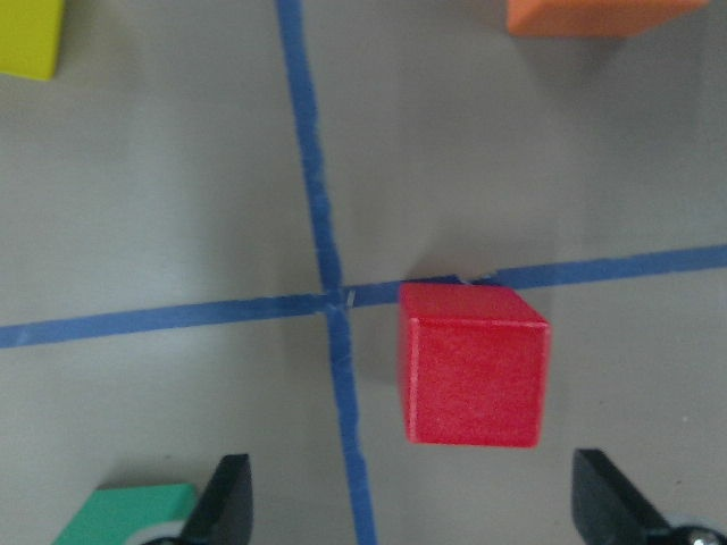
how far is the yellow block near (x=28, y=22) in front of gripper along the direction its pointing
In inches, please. 2.8 inches.
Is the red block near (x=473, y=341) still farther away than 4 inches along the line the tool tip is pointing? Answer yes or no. No.
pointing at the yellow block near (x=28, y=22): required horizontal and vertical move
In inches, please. Left by 6.0 inches and up by 6.1 inches.
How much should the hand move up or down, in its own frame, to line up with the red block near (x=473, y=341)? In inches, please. Up by 1.1 inches.
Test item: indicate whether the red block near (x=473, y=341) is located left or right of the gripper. Right.
